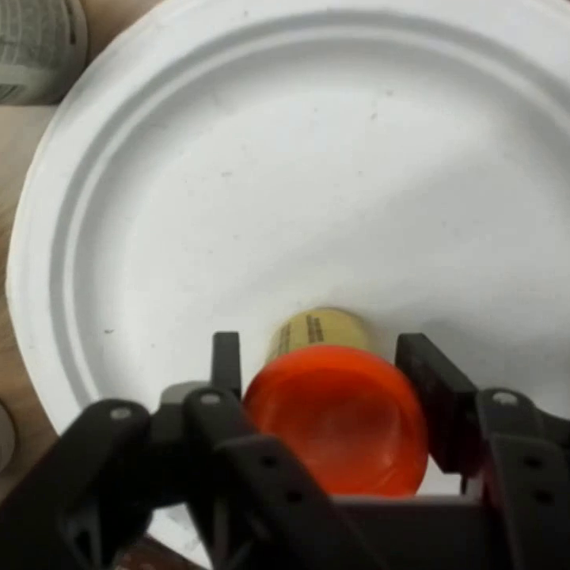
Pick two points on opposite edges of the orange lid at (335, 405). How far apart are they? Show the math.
Physical size ≈ 4.6 cm
Opposite edges: (281, 356), (420, 483)
Size in pixels = √((420 − 281)² + (483 − 356)²) = 188 px
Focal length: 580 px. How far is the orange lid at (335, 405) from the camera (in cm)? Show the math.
Depth = focal length × physical size ÷ size in pixels = 580 × 4.6 ÷ 188 = 14.2 cm
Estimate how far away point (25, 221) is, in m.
0.198
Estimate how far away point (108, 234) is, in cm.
19.7
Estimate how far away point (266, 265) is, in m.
0.202
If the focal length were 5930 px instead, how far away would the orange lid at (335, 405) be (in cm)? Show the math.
Depth = focal length × physical size ÷ size in pixels = 5930 × 4.6 ÷ 188 = 145.1 cm
